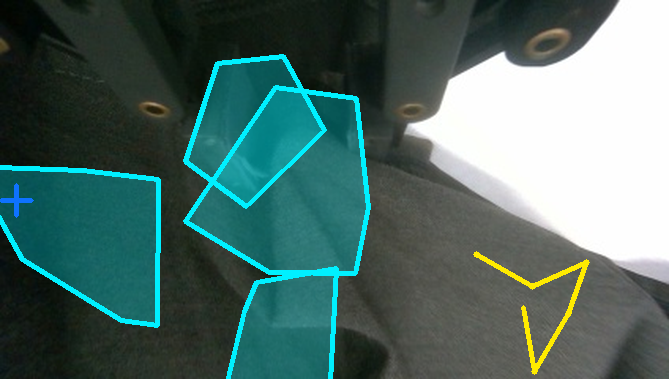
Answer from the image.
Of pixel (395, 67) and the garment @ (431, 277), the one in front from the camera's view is pixel (395, 67).
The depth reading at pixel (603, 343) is 127 mm.
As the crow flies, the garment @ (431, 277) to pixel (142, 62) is 95 mm.
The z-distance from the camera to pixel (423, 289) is 109 mm.
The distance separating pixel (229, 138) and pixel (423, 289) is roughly 75 mm.
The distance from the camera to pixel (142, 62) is 60 mm.
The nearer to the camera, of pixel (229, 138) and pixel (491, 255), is pixel (229, 138).
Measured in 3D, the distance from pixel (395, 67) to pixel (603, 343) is 138 mm.
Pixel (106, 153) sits 111 mm from the camera.
